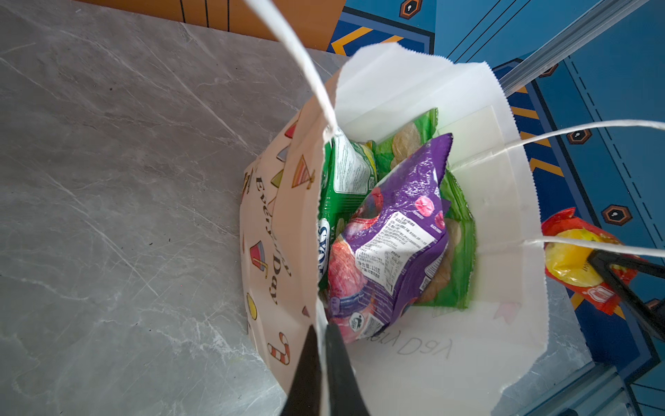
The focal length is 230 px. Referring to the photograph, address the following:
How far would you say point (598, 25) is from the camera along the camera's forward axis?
54.2cm

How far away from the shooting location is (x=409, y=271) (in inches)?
7.21

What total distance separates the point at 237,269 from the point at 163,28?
38.6 centimetres

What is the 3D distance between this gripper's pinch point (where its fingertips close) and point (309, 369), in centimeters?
2.4

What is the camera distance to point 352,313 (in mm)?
154

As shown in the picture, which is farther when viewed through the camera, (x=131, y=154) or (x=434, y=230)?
(x=131, y=154)

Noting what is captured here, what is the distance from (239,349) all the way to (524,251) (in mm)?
318

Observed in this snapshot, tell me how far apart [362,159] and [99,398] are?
13.87 inches

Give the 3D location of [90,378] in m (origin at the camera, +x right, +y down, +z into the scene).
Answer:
(-0.245, 0.171, 0.244)

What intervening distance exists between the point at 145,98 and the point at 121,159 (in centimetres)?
9.4

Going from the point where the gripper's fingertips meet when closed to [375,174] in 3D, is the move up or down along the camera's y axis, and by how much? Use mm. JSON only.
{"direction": "up", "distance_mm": 78}

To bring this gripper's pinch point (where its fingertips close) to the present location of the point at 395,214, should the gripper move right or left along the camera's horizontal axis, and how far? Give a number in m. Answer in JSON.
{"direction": "right", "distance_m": 0.050}

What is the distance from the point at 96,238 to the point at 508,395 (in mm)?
689

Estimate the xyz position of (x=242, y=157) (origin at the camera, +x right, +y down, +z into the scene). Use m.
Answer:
(-0.129, -0.068, 0.369)

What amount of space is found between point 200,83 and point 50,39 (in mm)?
186

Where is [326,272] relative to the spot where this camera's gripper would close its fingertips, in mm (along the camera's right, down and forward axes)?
(2, -4, 78)

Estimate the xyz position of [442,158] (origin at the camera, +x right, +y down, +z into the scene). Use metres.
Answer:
(0.081, -0.028, 0.160)

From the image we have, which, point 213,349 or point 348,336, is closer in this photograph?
point 348,336

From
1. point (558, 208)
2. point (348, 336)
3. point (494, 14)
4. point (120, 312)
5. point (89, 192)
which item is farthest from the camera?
point (558, 208)

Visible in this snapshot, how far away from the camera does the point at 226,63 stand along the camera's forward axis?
405 mm

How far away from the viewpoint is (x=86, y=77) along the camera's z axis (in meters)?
0.322

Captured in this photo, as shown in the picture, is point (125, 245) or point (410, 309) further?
point (125, 245)

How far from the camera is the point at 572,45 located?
586 mm

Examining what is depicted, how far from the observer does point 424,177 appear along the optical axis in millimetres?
160

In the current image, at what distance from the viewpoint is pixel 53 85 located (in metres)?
0.305

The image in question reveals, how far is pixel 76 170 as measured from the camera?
0.289 m

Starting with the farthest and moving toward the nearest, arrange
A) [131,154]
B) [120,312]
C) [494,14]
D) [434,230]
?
[494,14] → [131,154] → [120,312] → [434,230]
